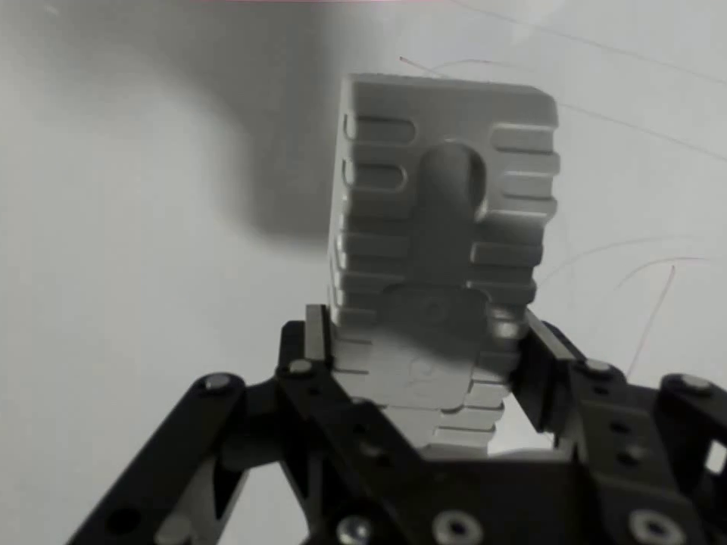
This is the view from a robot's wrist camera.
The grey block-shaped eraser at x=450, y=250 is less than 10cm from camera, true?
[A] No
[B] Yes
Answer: A
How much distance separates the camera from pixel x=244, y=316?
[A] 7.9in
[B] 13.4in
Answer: B
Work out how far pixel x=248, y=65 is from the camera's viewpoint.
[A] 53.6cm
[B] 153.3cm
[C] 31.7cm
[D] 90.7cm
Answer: C
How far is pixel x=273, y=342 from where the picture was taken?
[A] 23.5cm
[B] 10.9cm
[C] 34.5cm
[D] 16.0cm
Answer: C
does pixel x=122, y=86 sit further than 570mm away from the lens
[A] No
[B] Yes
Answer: A
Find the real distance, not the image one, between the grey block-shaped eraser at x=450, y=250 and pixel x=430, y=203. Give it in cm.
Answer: 1.4cm.
